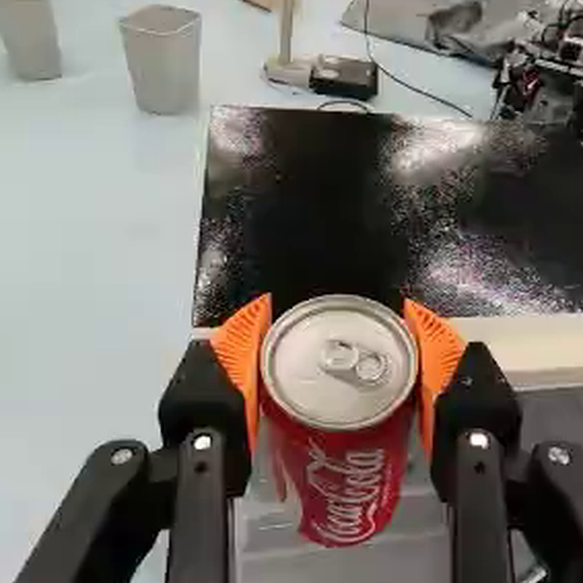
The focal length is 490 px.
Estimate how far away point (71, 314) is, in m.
1.281
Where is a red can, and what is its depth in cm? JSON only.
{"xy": [336, 353], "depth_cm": 17.5}
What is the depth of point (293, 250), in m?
0.423
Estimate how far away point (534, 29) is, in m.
2.317
